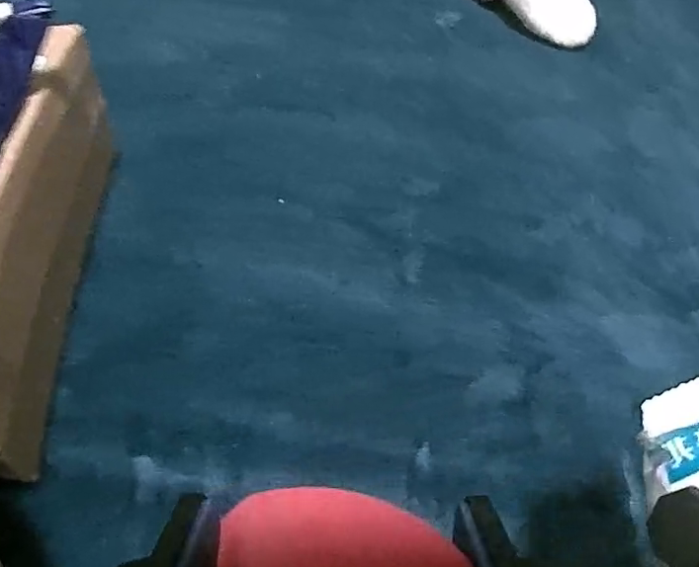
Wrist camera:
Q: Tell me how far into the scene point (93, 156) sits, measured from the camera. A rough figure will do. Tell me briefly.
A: About 257 mm from the camera.
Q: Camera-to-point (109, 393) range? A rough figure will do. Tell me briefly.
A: Looks like 223 mm.
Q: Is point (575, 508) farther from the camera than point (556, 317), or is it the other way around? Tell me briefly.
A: Looks like point (556, 317).
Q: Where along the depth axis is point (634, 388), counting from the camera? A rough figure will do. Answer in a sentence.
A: I'd estimate 260 mm.
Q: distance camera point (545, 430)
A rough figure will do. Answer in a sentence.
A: That's 240 mm.
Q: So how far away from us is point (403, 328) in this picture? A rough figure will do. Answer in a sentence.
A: I'd say 258 mm.
